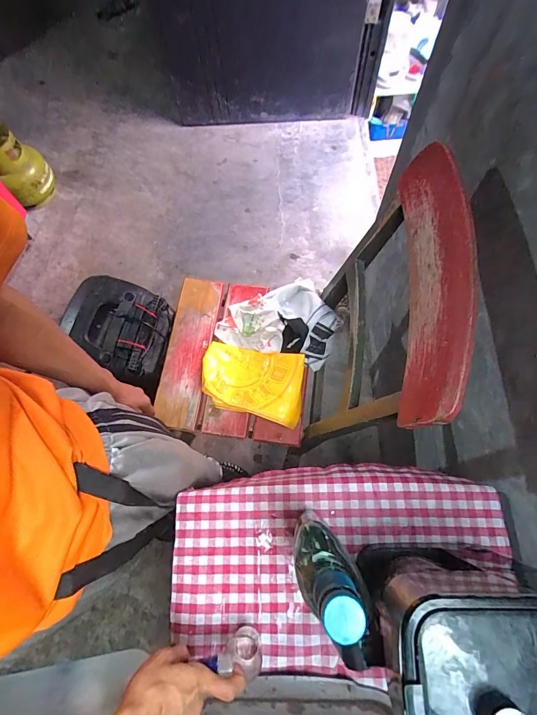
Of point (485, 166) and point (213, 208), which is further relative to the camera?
point (213, 208)

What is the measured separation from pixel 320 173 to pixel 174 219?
2.195ft

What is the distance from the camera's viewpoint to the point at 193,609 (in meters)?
0.497

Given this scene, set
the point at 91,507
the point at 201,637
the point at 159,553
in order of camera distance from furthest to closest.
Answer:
1. the point at 159,553
2. the point at 201,637
3. the point at 91,507

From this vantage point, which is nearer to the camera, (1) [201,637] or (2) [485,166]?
(1) [201,637]

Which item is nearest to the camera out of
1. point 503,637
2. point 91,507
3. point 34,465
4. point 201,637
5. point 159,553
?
point 503,637

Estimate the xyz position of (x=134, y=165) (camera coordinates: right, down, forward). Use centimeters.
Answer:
(-63.6, -91.2, 166.9)

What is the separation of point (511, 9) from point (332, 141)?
1228 mm

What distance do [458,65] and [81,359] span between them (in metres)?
0.776

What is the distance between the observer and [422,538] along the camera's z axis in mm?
509

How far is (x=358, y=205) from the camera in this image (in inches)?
56.80

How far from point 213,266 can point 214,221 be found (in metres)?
0.209

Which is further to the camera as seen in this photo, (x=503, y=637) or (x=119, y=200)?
(x=119, y=200)

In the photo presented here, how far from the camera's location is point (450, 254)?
17.84 inches

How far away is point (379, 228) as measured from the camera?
636mm

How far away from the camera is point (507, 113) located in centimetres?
46.7

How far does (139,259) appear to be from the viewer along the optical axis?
4.861 ft

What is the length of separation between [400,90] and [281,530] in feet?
6.071

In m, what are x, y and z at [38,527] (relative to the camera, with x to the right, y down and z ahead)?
(-0.211, 0.156, 0.323)

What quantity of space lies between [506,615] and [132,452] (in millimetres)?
393

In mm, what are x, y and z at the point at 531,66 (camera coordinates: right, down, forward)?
(312, -346, 417)

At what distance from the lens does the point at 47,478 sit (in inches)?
13.04

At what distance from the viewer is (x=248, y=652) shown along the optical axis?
0.465m
